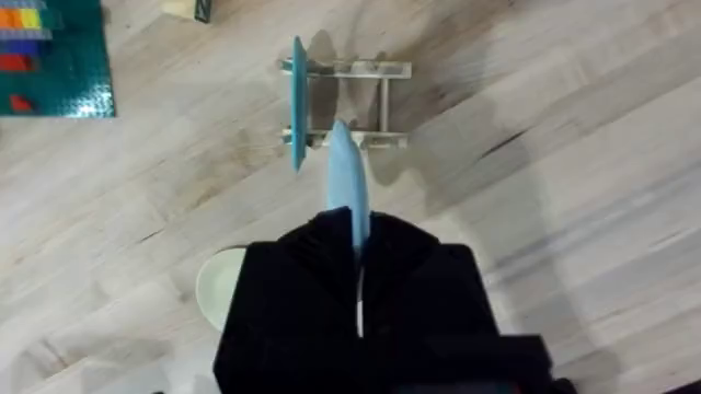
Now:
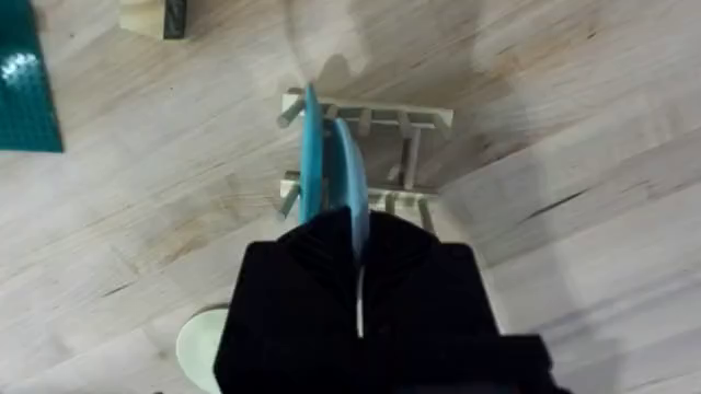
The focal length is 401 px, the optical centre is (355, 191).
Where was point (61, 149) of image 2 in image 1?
[114, 115]
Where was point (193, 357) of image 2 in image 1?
[210, 297]
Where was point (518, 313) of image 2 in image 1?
[486, 244]
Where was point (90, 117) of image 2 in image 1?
[137, 88]
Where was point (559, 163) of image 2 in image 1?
[501, 107]
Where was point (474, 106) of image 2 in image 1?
[429, 64]
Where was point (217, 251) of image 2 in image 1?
[231, 197]
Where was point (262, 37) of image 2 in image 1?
[266, 20]
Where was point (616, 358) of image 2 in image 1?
[577, 287]
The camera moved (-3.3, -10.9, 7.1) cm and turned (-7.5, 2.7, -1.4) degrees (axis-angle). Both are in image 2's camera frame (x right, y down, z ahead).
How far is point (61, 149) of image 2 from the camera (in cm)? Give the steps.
In image 1: (114, 115)
Lens distortion: small
Corrected for the turn = (114, 115) rotated by (7.5, -2.7, 1.4) degrees = (81, 49)
Disparity in y = 49 - 149 = -100 px
Pixels from centre = 49 - 191 = -142 px
Depth = (focal length * move down - pixels from centre * move ahead) / disparity = (401 * (-10.9) - (-142) * 7.1) / (-100) = (-4370.9 - (-1008.2)) / (-100) = -3362.7 / (-100) = 33.6 cm
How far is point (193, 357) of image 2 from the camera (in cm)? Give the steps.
In image 1: (210, 297)
Lens distortion: small
Corrected for the turn = (210, 297) rotated by (7.5, -2.7, 1.4) degrees = (190, 240)
Disparity in y = 240 - 357 = -117 px
Pixels from centre = 240 - 191 = 49 px
Depth = (focal length * move down - pixels from centre * move ahead) / disparity = (401 * (-10.9) - 49 * 7.1) / (-117) = (-4370.9 - 347.9) / (-117) = -4718.8 / (-117) = 40.3 cm
